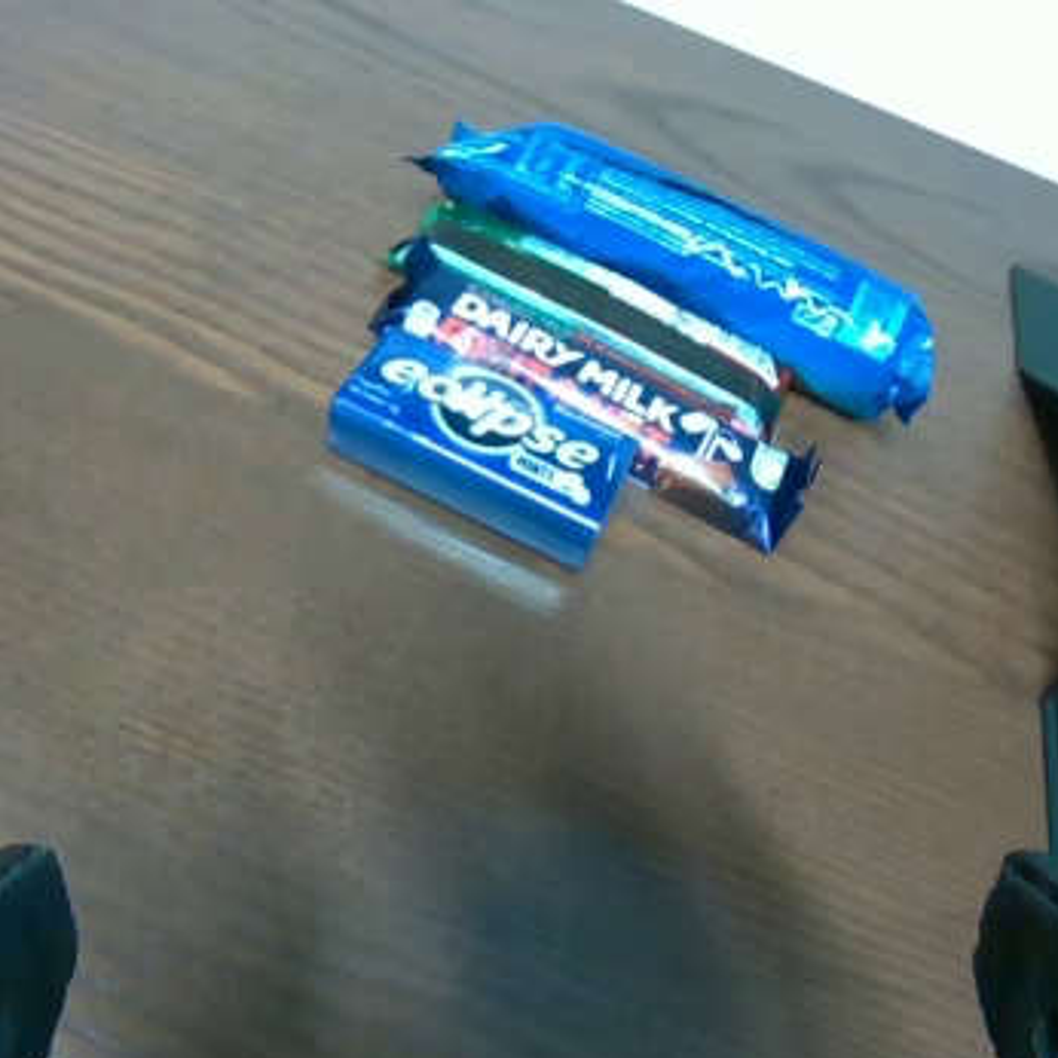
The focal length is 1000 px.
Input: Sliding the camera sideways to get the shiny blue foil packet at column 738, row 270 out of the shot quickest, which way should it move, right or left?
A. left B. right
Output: A
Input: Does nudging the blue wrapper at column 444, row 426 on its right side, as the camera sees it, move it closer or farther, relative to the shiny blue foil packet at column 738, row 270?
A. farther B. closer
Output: A
